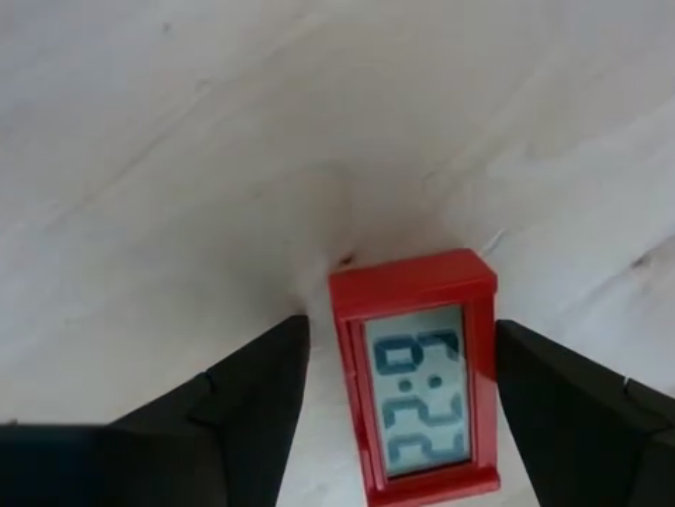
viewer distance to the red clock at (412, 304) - 9.2 cm.
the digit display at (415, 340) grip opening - 2.1 cm.
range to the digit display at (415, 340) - 9.8 cm.
